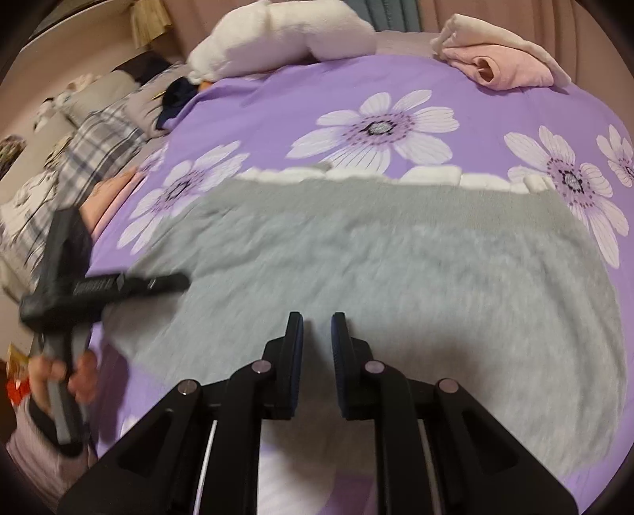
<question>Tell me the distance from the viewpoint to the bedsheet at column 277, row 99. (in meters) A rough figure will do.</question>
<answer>I'd say 0.44 meters.</answer>
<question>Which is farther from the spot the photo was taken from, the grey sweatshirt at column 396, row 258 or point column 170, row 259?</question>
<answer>Point column 170, row 259 is further away.</answer>
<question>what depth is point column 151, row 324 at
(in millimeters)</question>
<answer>I'd say 181 millimeters.</answer>
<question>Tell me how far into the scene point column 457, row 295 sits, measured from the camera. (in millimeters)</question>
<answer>Point column 457, row 295 sits about 130 millimeters away.</answer>
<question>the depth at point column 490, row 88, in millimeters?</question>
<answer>Somewhere near 260 millimeters.</answer>
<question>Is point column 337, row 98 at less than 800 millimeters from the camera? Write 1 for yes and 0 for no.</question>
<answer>1</answer>
